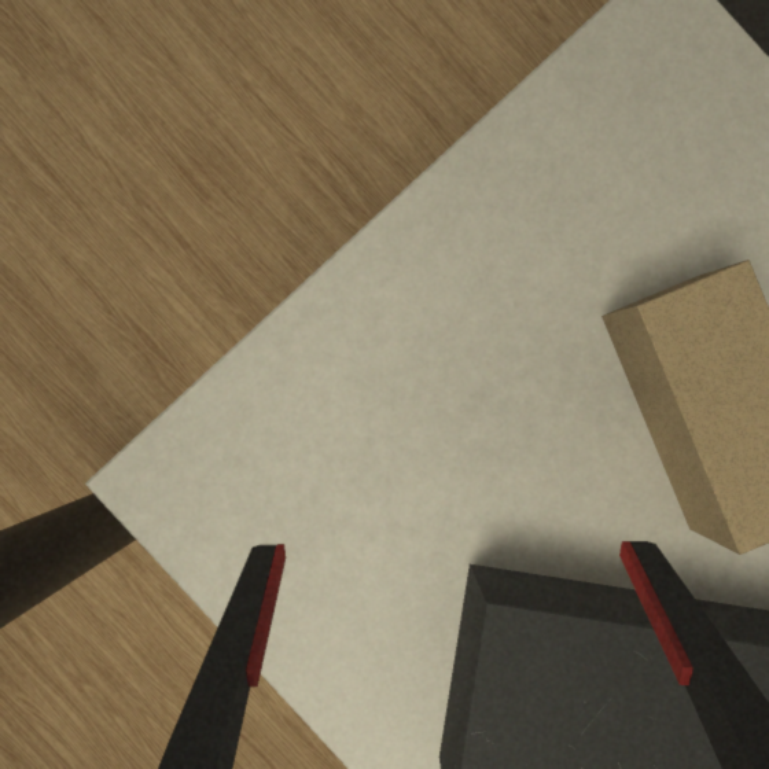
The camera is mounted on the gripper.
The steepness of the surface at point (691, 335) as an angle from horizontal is 0°.
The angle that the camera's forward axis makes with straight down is 1°.
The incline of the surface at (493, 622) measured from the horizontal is 0°.
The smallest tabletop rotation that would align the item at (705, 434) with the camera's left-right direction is 67°.
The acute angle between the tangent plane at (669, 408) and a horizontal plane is 90°.
